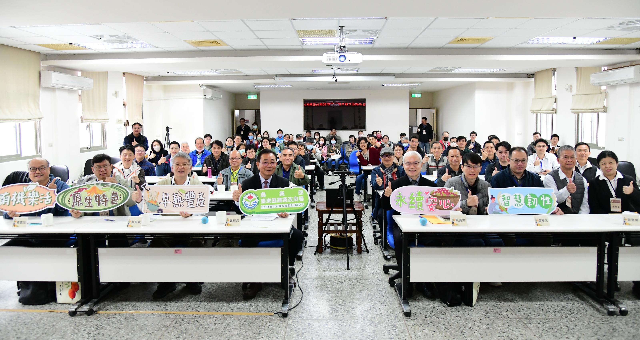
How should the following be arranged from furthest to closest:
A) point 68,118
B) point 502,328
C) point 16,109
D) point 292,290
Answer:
point 68,118
point 16,109
point 292,290
point 502,328

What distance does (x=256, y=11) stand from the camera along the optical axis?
4.61 m

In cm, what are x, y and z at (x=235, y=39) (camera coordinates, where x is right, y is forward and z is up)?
(-139, 637, 214)

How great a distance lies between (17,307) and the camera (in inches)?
119

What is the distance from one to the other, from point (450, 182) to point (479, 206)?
322 millimetres

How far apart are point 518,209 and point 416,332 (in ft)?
4.35

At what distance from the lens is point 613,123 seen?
7.94 metres

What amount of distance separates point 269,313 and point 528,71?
10.2 m

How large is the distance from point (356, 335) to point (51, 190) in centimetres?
265

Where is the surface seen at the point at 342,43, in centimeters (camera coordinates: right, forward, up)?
(34, 604, 197)

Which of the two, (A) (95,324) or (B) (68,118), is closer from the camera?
(A) (95,324)

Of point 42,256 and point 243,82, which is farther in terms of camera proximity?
point 243,82

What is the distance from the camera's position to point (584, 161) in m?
4.27

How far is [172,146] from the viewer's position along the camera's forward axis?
6488 millimetres

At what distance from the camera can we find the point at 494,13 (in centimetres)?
463

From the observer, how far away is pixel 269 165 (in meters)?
3.58

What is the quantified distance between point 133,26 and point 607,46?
7956 mm

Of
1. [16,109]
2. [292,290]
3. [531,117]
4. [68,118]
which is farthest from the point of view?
[531,117]

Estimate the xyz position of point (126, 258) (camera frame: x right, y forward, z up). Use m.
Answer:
(-1.51, 3.01, -0.69)

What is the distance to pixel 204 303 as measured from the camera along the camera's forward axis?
309cm

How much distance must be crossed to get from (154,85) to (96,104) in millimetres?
3117

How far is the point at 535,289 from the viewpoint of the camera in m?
3.31
